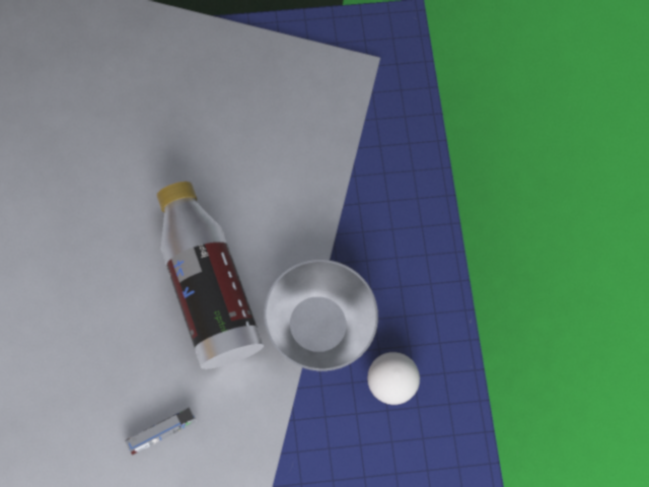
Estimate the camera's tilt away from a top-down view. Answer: 18°
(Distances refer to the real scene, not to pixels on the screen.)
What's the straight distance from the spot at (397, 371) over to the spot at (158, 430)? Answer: 186 mm
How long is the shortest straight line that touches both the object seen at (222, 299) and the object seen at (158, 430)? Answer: 31 mm
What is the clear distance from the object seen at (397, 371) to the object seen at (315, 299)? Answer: 14 mm
